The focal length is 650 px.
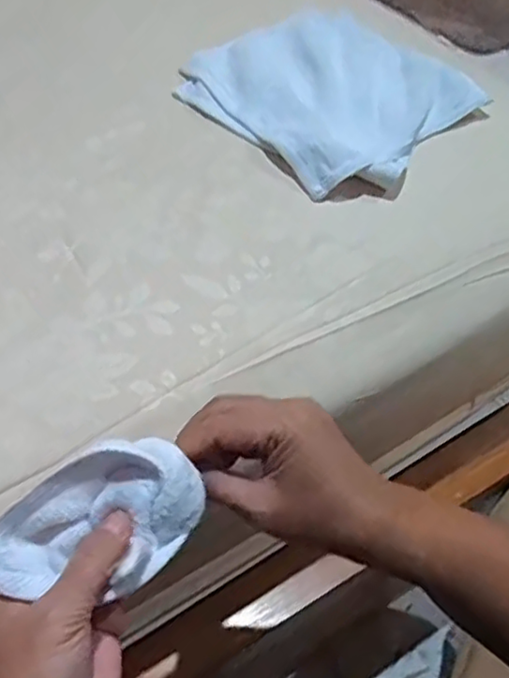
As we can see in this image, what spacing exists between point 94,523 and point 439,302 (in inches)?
12.39

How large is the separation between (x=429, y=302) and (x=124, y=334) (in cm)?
23.6

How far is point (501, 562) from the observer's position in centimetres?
35.1

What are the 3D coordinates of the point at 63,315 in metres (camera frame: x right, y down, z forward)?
(-0.132, -0.017, 0.446)

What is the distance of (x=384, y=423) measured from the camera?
60.3cm

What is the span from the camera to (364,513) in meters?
0.352

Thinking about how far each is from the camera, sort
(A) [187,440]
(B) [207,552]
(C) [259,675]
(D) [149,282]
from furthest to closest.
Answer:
(C) [259,675]
(B) [207,552]
(D) [149,282]
(A) [187,440]

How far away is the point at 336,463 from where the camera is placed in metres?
0.353

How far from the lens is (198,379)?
0.435m

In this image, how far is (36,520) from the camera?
31.4 cm

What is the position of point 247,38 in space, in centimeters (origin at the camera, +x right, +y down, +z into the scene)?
(-0.7, -30.3, 64.7)

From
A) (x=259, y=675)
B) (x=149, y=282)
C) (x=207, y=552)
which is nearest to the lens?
(x=149, y=282)

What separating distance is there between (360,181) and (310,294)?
11.9 cm

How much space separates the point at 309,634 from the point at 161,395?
457 millimetres

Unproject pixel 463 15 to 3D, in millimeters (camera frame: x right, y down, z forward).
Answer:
(591, -916, 1818)

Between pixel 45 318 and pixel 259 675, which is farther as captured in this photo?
pixel 259 675

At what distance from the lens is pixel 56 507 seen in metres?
0.315

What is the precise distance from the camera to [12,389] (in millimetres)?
414

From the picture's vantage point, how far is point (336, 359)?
1.555ft

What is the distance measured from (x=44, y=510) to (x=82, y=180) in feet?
1.002

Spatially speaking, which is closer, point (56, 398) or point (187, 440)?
point (187, 440)

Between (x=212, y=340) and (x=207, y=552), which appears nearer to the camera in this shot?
(x=212, y=340)

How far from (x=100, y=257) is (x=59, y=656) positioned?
28.1 centimetres
